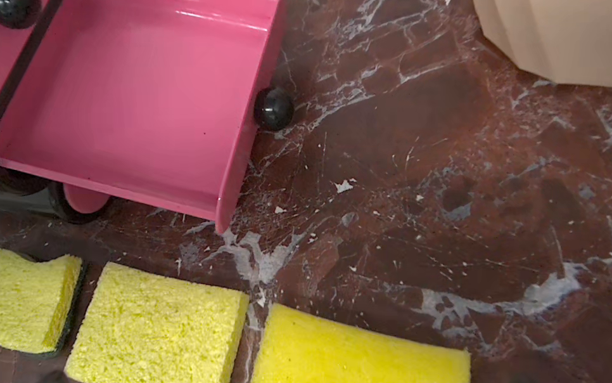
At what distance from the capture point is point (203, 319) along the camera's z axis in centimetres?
28.8

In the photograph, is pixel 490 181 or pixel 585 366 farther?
pixel 490 181

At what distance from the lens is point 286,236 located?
0.309m

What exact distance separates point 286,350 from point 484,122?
190 mm

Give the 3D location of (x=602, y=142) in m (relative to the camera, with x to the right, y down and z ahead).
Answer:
(0.180, -0.029, 0.269)

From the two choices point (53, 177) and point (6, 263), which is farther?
point (6, 263)

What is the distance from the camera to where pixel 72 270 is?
33.2cm

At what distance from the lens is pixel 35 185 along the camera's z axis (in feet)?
0.973

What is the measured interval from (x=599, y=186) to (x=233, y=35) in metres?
0.273

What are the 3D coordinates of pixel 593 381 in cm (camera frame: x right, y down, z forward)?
(14.3, 8.7, 23.2)

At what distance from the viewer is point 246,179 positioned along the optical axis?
0.336 meters

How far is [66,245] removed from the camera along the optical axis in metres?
0.366

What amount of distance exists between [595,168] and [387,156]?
0.123m

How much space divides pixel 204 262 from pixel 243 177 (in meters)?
0.067

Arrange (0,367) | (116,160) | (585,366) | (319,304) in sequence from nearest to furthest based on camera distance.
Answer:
(585,366)
(319,304)
(116,160)
(0,367)

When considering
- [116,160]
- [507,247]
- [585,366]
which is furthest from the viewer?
[116,160]

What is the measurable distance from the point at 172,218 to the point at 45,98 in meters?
0.127

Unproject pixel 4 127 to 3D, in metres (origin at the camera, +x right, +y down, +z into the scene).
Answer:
(-0.202, -0.040, 0.272)

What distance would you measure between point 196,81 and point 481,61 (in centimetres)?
21.7

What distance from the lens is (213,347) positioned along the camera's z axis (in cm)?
28.0

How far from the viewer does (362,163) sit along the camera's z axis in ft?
1.021

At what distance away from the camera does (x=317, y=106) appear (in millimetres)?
340
